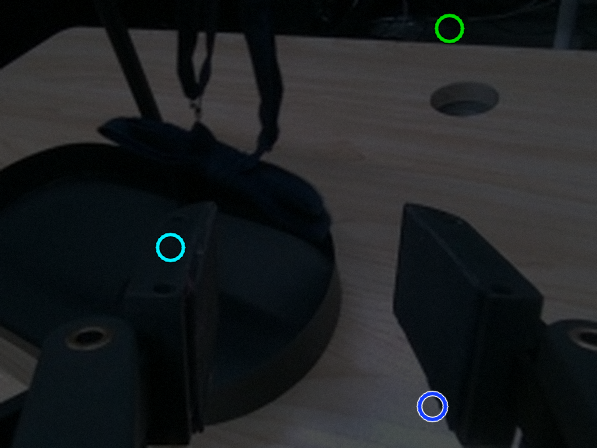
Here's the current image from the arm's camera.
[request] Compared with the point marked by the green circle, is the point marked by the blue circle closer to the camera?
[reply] yes
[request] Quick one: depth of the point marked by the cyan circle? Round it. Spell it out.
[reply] nine centimetres
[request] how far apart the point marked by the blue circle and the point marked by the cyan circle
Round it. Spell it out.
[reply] nineteen centimetres
